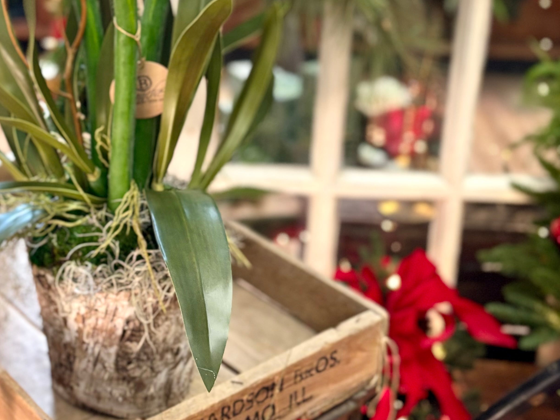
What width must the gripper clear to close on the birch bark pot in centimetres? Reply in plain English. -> For the birch bark pot, the width is 11.8 cm.
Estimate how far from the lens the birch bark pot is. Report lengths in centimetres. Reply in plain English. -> Along the camera's viewing axis, the birch bark pot is 116.8 cm out.
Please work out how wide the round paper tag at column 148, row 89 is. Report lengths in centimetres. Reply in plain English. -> The round paper tag at column 148, row 89 measures 4.9 cm across.
